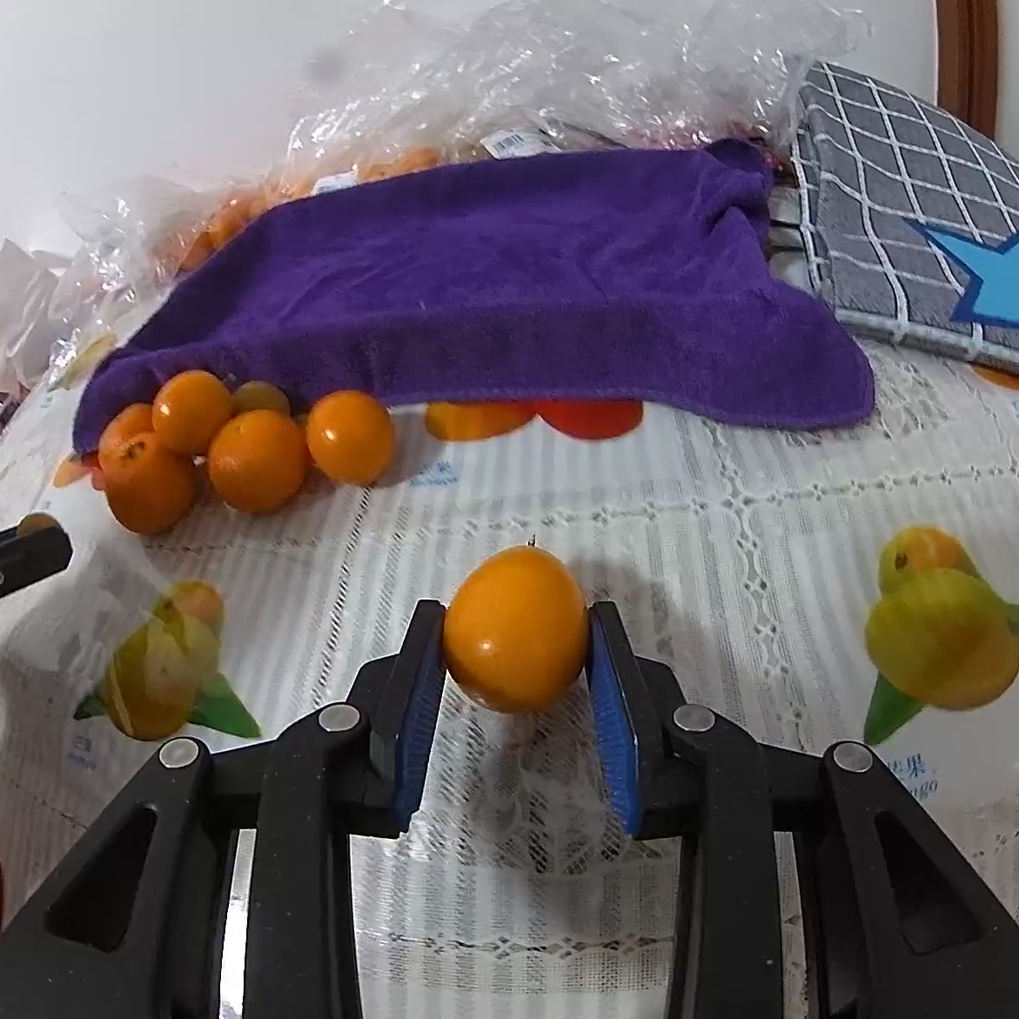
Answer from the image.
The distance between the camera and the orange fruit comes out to 10 centimetres.
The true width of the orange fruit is 3 centimetres.
